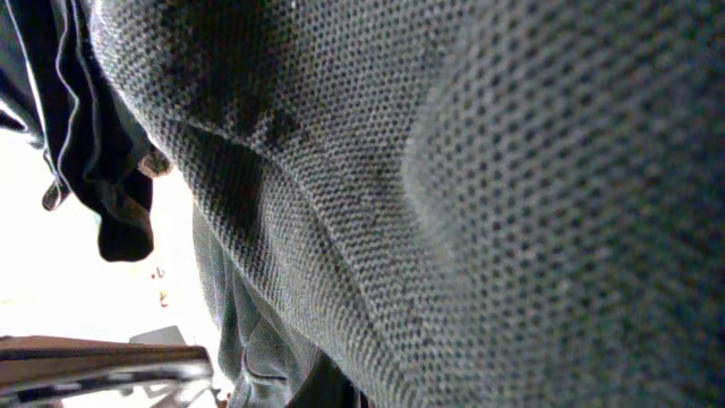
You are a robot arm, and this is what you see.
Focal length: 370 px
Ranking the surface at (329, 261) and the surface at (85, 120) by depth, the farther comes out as the surface at (85, 120).
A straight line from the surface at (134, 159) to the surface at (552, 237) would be 0.206 m long.
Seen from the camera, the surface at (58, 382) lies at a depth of 0.126 m.
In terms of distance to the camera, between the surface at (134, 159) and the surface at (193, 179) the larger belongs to the surface at (134, 159).
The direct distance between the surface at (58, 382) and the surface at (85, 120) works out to 0.106 m.
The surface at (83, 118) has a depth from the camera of 0.160 m.
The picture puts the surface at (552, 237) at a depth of 0.045 m.
